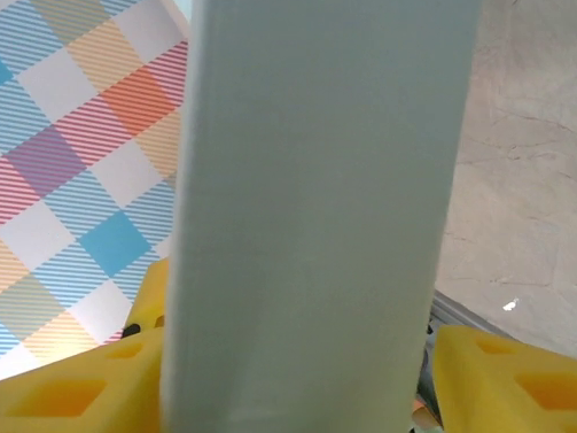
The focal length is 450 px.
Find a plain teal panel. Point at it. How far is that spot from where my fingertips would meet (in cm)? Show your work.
Where the fingertips would meet: pixel (308, 349), depth ≈ 9.3 cm
Plain teal panel: pixel (319, 167), depth ≈ 6.9 cm
Forward = object depth − fingertip depth = 6.9 − 9.3 = -2.4 cm
Right of the fingertips ≈ 0.1 cm
Down from the fingertips ≈ -3.7 cm
Straight-line distance = √(forward² + right² + down²) = √((-2.4)² + 0.1² + (-3.7)²) = 4.4 cm
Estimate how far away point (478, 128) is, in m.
0.20
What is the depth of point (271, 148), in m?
0.07
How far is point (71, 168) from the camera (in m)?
0.73
